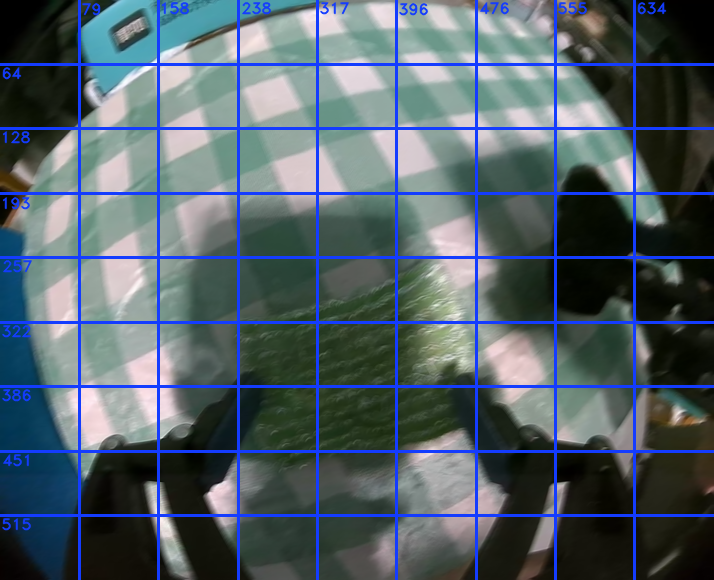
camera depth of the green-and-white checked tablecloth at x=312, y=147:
135 mm
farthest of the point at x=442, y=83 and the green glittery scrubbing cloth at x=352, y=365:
the point at x=442, y=83
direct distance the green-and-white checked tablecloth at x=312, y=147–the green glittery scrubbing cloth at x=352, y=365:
118 mm
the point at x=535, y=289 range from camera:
138 mm
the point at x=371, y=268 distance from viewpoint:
133 mm
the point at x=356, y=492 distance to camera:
113 mm
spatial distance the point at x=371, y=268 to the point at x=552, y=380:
126 mm
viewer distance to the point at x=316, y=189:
134 mm
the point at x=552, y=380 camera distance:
127 mm
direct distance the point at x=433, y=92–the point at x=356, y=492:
252 mm
